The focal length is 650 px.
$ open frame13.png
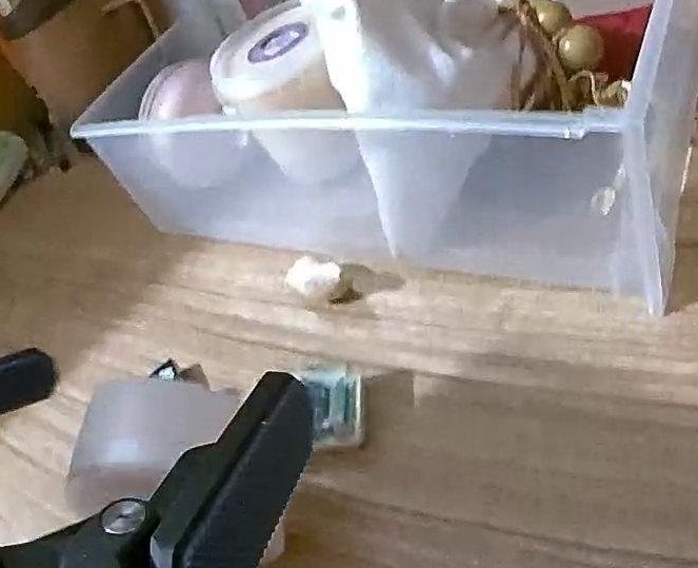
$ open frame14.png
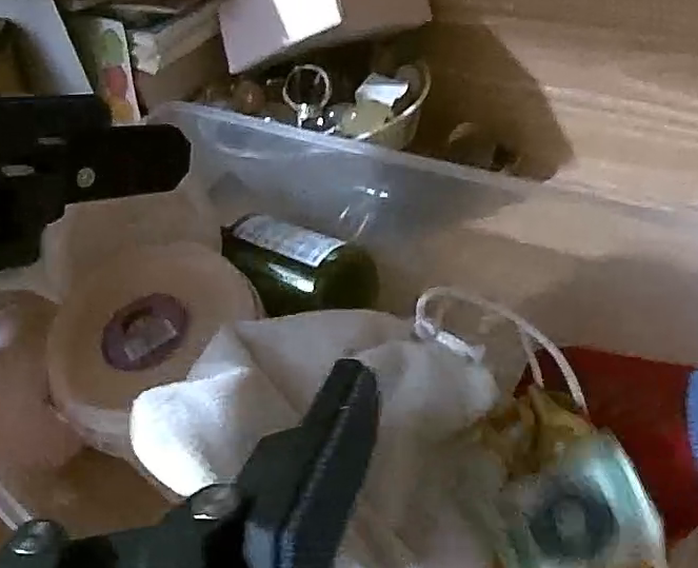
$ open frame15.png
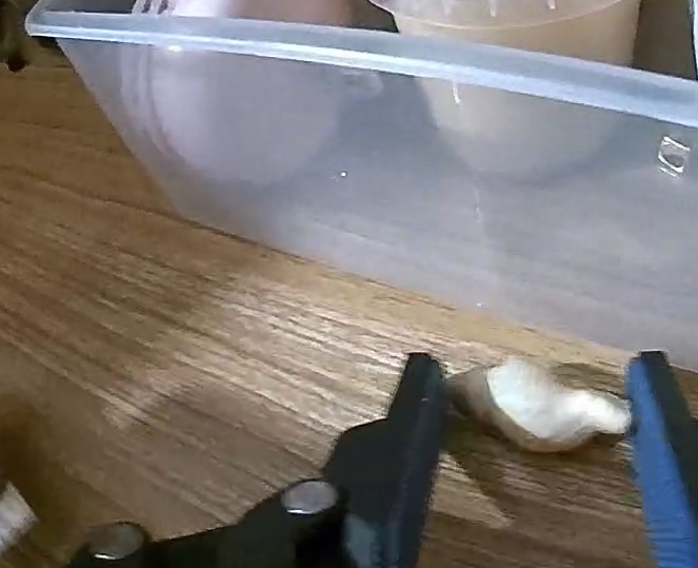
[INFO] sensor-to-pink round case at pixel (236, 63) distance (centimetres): 10.0
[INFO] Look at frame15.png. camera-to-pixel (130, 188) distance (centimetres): 20.1
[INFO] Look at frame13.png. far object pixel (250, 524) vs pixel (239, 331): pixel (239, 331)
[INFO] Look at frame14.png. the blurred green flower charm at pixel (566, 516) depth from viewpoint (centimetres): 13.6
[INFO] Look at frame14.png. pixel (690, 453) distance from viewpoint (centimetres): 16.2
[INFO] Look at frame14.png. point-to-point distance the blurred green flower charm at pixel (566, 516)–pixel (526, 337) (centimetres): 4.8
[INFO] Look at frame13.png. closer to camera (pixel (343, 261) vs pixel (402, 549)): pixel (402, 549)
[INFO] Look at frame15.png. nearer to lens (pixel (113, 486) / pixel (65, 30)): pixel (65, 30)
